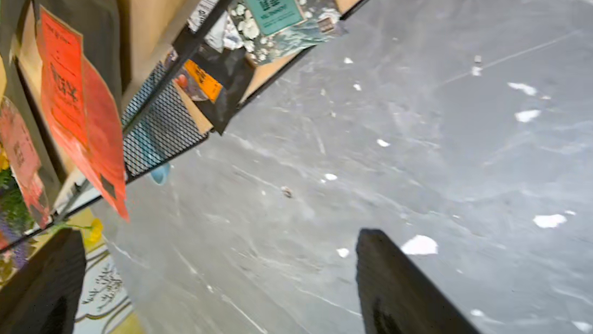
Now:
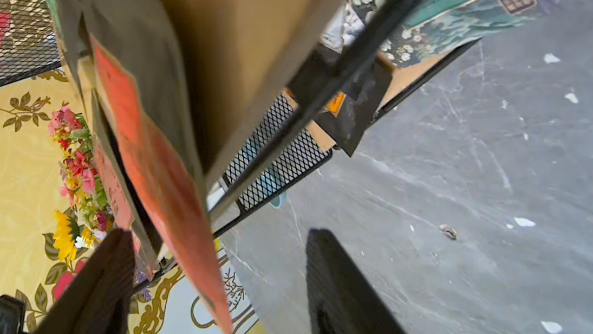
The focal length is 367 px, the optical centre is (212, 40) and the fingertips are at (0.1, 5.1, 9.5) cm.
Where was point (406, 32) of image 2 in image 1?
[263, 39]
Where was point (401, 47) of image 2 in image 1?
[260, 50]
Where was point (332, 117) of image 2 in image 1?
[210, 104]
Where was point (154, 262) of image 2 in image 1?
[53, 203]
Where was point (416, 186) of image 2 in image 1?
[268, 158]
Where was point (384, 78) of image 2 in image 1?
[249, 74]
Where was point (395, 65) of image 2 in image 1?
[256, 63]
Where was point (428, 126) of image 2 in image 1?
[278, 109]
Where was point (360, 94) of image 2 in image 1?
[232, 85]
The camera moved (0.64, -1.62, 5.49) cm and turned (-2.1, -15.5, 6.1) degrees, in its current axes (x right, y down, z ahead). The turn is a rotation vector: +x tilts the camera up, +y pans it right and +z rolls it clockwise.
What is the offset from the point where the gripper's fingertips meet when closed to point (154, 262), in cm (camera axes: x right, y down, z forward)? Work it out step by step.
Match in image 1: (53, 203)
Lens distortion: small
Corrected for the turn = (53, 203) rotated by (2.1, 15.5, -6.1) degrees = (178, 186)
Disparity in y = 186 - 262 = -76 px
Pixels from centre = 186 - 40 = 146 px
Depth = (focal length * move down - pixels from centre * move ahead) / disparity = (367 * (-1.62) - 146 * 5.49) / (-76) = (-594.54 - 801.54) / (-76) = -1396.08 / (-76) = 18.4 cm
Right of the camera ≈ -3.0 cm
Down from the camera ≈ 10.4 cm
Offset = (right, down, depth) - fingertips = (-3.0, 10.4, 18.4) - (0.1, 5.1, 9.5) = (-3.1, 5.3, 8.9) cm
Would closing now pinch that exact spot? no
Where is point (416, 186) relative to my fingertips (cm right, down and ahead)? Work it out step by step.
Match in image 1: (268, 158)
Lens distortion: small
Corrected for the turn = (268, 158) rotated by (2.1, 15.5, -6.1) degrees = (388, 140)
Disparity in y = 140 - 186 = -46 px
Pixels from centre = 140 - 40 = 100 px
Depth = (focal length * move down - pixels from centre * move ahead) / disparity = (367 * (-1.62) - 100 * 5.49) / (-46) = (-594.54 - 549) / (-46) = -1143.54 / (-46) = 24.9 cm
Right of the camera ≈ 13.9 cm
Down from the camera ≈ 9.2 cm
Offset = (right, down, depth) - fingertips = (13.9, 9.2, 24.9) - (0.1, 5.1, 9.5) = (13.8, 4.1, 15.4) cm
Would closing now pinch that exact spot? no
